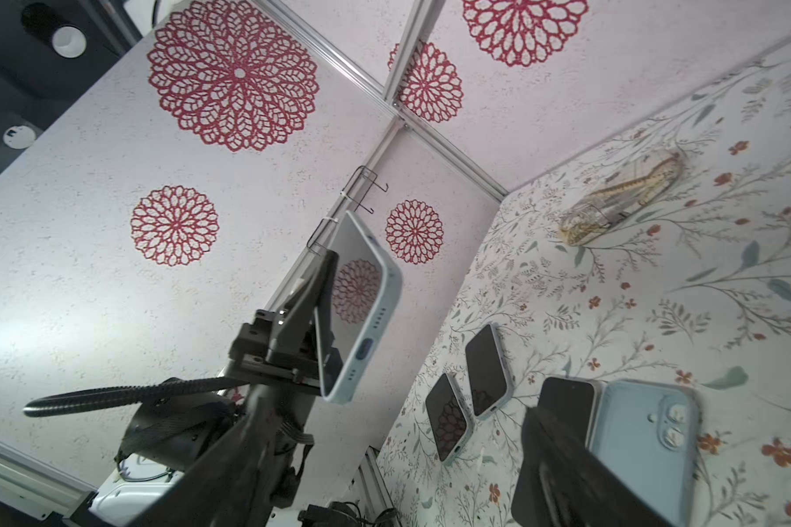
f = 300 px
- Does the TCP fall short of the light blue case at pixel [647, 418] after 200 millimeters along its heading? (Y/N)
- N
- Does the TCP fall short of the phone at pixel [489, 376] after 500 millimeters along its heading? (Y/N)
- N
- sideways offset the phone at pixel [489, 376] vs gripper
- Right 140 millimeters
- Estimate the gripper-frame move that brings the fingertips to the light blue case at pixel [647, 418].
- Right 217 millimeters / down 147 millimeters / forward 106 millimeters
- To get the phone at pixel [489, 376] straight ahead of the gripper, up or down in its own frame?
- Down
